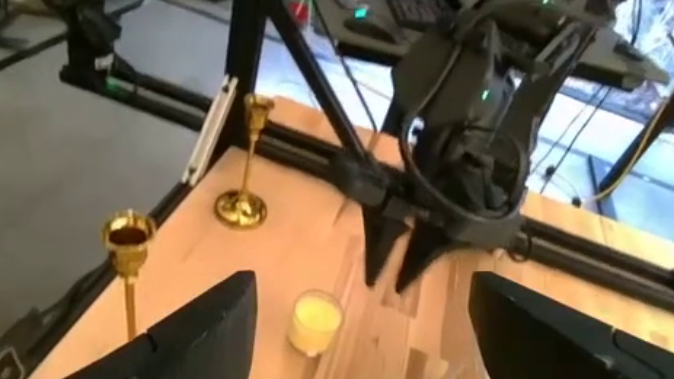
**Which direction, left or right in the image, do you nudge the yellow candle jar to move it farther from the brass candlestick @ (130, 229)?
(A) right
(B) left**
A

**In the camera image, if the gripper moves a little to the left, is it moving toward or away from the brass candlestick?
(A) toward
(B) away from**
A

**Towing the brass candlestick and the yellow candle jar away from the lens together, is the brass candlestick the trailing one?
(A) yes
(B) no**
A

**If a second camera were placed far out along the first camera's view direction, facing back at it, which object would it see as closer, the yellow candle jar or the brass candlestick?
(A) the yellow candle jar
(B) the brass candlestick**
A

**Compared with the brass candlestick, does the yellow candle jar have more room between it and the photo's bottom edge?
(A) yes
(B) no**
B

